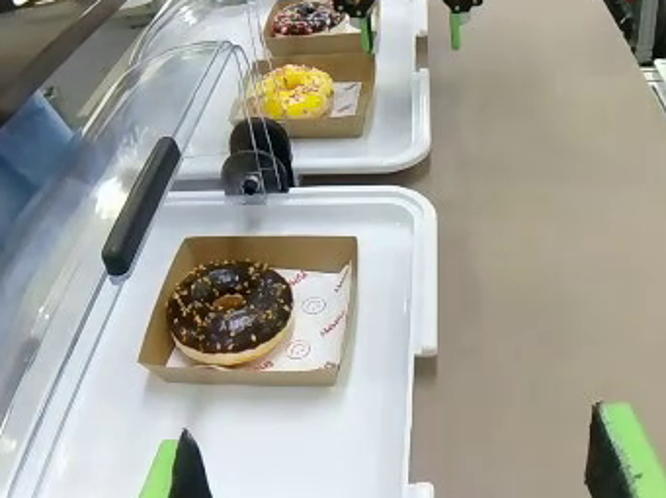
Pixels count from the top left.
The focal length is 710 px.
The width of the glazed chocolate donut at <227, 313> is 90 mm.
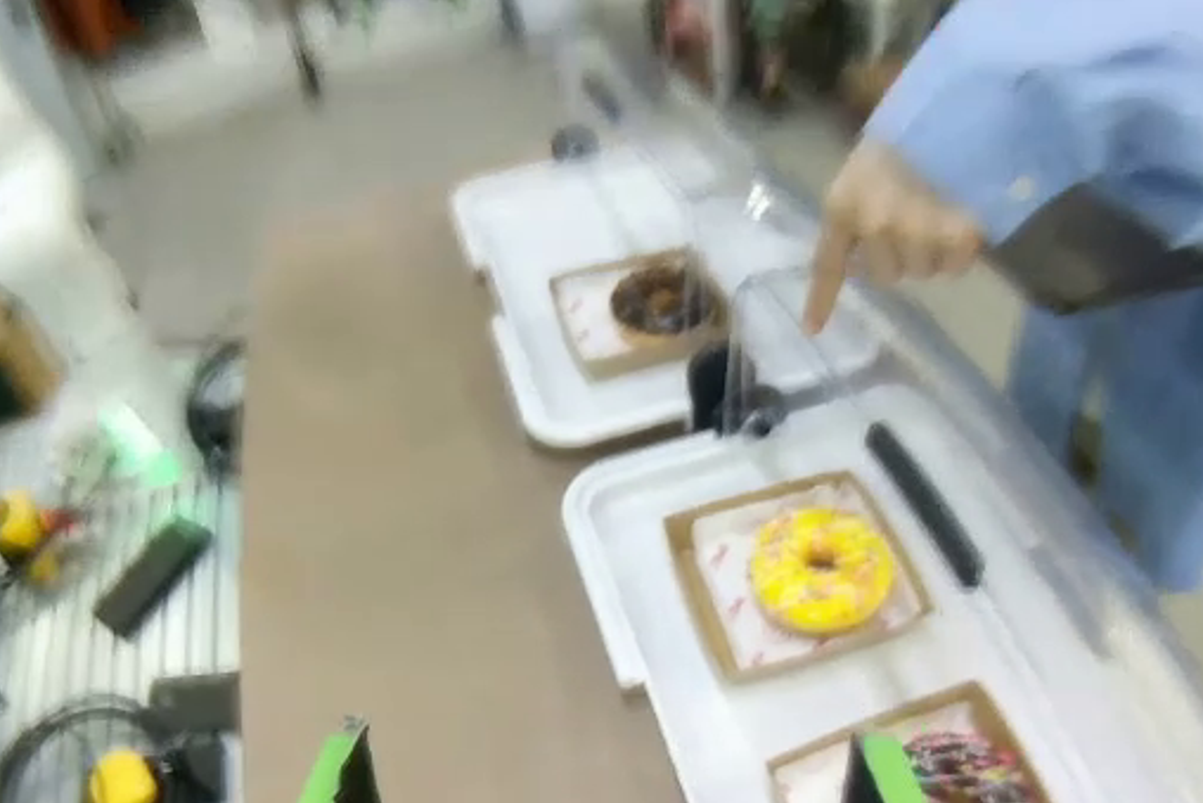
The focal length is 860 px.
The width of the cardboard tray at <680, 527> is 146 mm.
